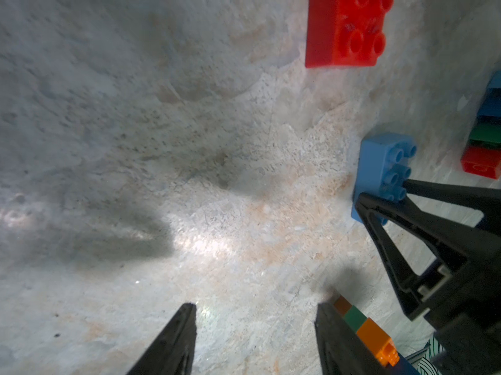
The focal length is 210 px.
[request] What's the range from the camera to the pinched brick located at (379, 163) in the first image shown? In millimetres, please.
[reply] 145
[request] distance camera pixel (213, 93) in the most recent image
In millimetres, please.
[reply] 95
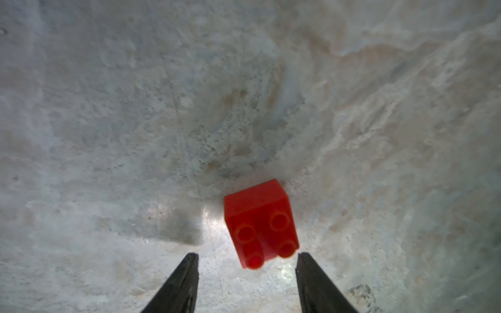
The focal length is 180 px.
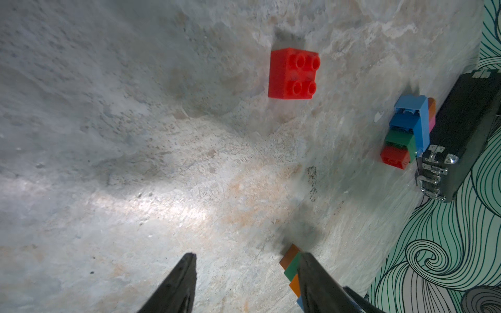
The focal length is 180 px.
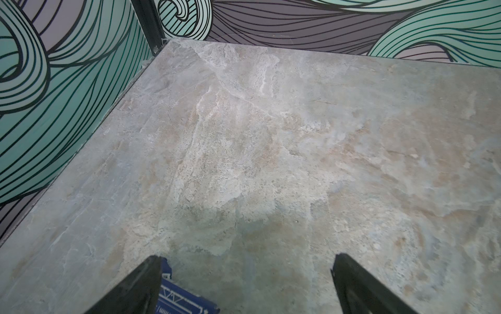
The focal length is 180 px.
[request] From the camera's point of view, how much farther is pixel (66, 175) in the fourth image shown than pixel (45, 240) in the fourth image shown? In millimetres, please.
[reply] 37
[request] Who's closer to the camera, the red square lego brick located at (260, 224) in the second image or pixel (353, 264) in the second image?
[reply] red square lego brick located at (260, 224) in the second image
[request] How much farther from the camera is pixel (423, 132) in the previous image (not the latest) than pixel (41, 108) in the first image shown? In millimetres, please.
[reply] 212
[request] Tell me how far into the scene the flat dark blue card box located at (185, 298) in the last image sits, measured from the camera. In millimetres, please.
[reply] 123
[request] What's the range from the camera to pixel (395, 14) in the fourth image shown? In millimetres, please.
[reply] 290
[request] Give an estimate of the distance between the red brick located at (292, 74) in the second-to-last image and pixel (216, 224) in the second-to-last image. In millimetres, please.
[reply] 133
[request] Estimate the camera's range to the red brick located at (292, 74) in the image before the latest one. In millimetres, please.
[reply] 128
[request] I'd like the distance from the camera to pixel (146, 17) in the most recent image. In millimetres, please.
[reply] 352
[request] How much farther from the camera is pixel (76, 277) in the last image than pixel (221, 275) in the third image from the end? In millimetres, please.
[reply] 25
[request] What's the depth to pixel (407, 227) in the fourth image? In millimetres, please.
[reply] 161
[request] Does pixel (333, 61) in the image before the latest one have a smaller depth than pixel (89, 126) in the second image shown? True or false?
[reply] False
